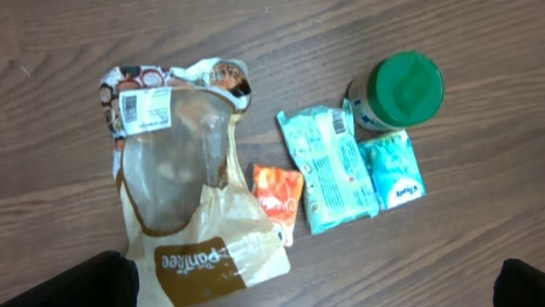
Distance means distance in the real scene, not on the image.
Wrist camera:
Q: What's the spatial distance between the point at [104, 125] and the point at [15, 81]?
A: ~8.6 cm
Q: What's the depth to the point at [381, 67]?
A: ~31.9 cm
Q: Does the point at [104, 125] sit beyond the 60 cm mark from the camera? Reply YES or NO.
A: NO
